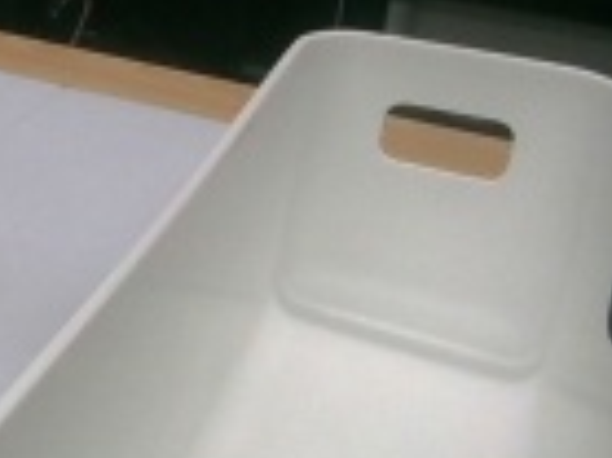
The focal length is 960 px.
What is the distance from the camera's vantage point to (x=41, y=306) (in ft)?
1.09

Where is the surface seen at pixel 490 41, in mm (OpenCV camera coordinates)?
(319, -338, 1816)

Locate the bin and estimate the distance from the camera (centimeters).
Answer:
(363, 411), 31.5 centimeters

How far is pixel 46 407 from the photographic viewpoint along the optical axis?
0.539 ft

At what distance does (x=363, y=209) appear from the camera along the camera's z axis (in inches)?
13.79

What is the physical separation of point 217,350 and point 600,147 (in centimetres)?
13.3

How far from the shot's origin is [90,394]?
7.27 inches

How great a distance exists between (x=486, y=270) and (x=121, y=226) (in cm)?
13.8

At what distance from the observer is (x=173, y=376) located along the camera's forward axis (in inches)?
9.60

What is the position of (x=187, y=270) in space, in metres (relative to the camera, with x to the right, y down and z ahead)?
(-0.029, 0.010, 0.232)

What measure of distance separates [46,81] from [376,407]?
306 millimetres

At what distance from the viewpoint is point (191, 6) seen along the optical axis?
76.26 inches

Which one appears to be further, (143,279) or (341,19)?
(341,19)

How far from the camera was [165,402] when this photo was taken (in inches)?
9.47

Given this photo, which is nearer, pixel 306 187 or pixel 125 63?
pixel 306 187

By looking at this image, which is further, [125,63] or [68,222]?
[125,63]

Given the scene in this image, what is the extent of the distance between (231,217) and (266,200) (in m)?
0.04

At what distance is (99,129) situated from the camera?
0.46 m
